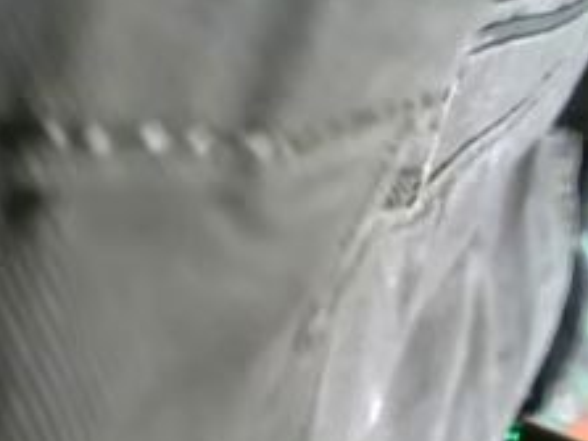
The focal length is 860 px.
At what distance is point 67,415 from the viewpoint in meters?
0.054

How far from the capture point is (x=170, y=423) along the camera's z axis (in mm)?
62

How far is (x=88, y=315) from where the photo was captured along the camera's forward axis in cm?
5.4

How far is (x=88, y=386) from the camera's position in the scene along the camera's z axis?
55 millimetres

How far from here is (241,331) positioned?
0.223 ft

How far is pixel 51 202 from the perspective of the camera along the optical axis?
0.167 feet

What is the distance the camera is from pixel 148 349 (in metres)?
0.059
